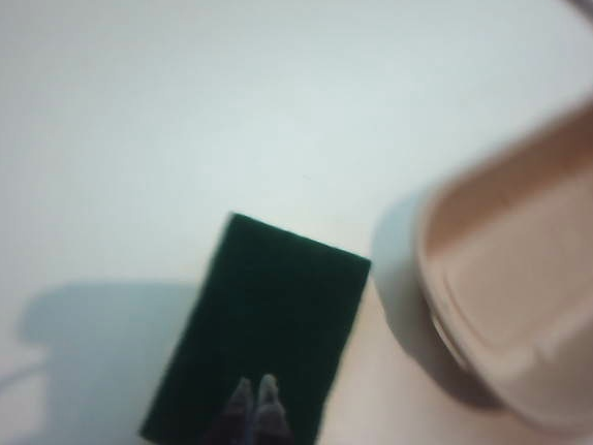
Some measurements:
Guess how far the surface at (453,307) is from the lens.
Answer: 23.0 cm.
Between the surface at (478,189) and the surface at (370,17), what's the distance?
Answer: 12.4 cm.
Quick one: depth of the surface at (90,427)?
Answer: 19.8 cm.
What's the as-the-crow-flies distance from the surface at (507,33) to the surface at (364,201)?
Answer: 14.2 cm.
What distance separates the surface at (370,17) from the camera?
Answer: 27.4 cm.
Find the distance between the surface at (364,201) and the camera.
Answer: 24.3 cm.
